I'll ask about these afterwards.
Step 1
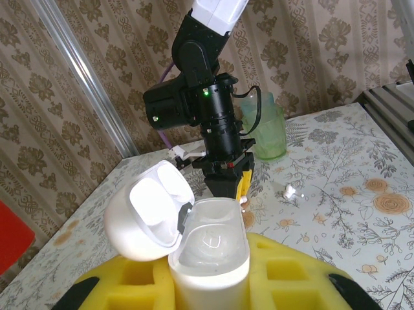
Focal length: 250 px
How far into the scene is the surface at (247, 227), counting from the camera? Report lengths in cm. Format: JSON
{"estimate_cm": 38.2}
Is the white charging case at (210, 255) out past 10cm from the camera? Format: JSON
{"estimate": false}
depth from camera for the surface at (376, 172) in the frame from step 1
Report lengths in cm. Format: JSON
{"estimate_cm": 38.1}
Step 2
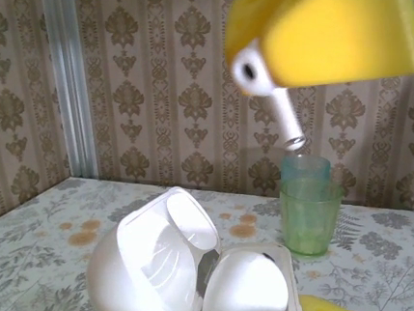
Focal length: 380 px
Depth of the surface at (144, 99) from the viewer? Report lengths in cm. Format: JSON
{"estimate_cm": 77.1}
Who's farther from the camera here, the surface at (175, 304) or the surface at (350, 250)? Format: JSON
{"estimate": "surface at (350, 250)"}
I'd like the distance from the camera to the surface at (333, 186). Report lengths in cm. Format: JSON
{"estimate_cm": 50.4}
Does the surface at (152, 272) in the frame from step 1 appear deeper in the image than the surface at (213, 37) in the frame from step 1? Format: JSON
{"estimate": false}
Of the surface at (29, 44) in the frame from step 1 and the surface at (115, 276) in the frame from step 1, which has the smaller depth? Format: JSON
{"estimate": "surface at (115, 276) in the frame from step 1"}
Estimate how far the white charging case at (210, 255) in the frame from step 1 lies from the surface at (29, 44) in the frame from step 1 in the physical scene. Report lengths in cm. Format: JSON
{"estimate_cm": 78.4}
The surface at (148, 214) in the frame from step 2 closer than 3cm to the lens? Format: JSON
{"estimate": false}
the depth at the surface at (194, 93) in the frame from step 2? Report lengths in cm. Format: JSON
{"estimate_cm": 73.3}
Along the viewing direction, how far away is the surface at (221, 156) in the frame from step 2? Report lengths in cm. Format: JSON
{"estimate_cm": 75.6}
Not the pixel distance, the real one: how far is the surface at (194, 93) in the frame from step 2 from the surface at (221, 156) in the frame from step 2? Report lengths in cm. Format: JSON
{"estimate_cm": 13.4}
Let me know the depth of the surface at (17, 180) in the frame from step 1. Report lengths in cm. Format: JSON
{"estimate_cm": 54.0}
